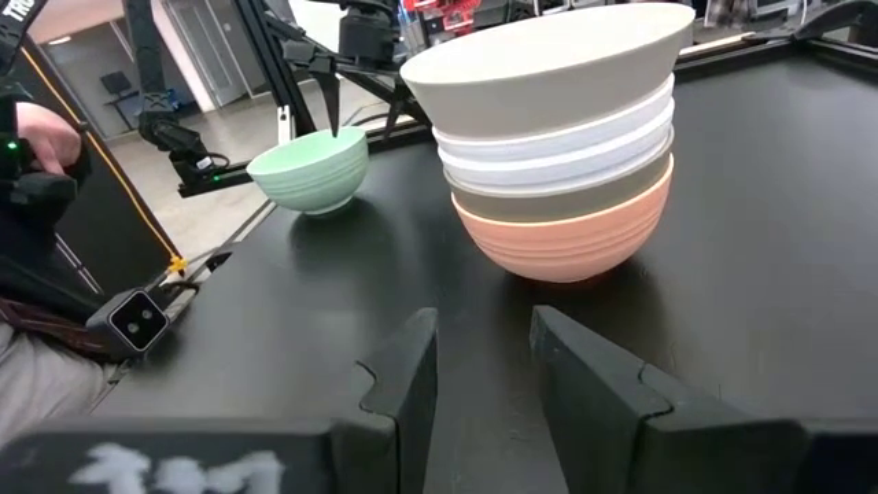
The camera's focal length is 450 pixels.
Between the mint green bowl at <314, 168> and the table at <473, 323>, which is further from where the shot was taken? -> the mint green bowl
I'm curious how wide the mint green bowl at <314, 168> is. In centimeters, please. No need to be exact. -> 13 cm
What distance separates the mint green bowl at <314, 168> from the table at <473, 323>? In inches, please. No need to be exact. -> 11 in
